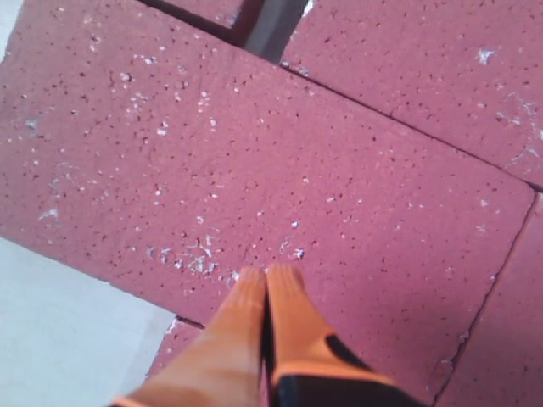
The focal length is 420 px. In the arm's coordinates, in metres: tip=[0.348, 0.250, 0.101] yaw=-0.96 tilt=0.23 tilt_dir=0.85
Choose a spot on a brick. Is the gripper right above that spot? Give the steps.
Brick: pixel (163, 148)
Where the gripper would land: (275, 237)
Error right in the image ≈ -0.051 m
Error up in the image ≈ 0.039 m
Image right, in the arm's axes = (cos(yaw), sin(yaw)) = (cos(-0.96), sin(-0.96)) = (0.574, -0.819)
Image up, in the arm's axes = (-sin(yaw), cos(yaw)) = (0.819, 0.574)
Move = error right * image right + error up * image up = -0.051 * (0.574, -0.819) + 0.039 * (0.819, 0.574) = (0.003, 0.064) m
Goal = tip + move = (0.348, 0.250) + (0.003, 0.064) = (0.351, 0.314) m
Distance to move = sqrt(0.003^2 + 0.064^2) = 0.064 m
Lined up (within 0.02 m)? 0.064 >= 0.02, so no
